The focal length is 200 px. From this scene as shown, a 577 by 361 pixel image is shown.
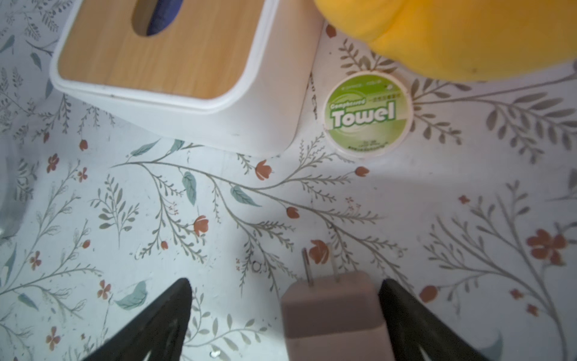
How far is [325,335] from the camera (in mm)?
82

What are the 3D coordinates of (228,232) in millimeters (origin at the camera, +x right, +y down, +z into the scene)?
(-36, 32, 127)

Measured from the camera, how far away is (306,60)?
114mm

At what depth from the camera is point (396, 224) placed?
10.3 cm

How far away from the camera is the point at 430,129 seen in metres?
0.107

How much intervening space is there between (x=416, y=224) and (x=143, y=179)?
184 millimetres

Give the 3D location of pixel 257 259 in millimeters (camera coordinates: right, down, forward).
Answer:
(-16, 45, 119)

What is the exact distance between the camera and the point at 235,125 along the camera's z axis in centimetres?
8.3

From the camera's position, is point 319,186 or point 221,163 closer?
point 319,186

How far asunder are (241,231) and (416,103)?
12.2 cm

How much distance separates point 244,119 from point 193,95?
0.021 metres

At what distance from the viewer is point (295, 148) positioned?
126 mm

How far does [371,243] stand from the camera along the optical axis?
0.105 m

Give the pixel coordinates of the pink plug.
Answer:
(330, 309)

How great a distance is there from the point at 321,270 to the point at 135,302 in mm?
128

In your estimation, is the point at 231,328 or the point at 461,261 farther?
the point at 231,328

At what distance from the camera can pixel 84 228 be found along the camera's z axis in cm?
16.1

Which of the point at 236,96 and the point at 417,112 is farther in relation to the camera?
the point at 417,112

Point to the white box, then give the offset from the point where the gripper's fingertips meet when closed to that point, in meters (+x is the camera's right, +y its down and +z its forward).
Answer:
(249, 125), offset (-0.016, -0.071, -0.009)
